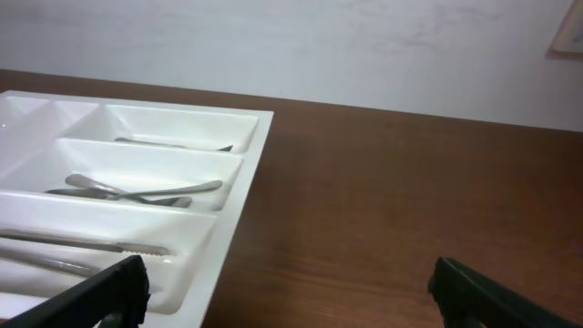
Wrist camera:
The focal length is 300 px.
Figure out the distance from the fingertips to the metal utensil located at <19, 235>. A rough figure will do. 14 in
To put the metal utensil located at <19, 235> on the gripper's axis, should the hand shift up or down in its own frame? down
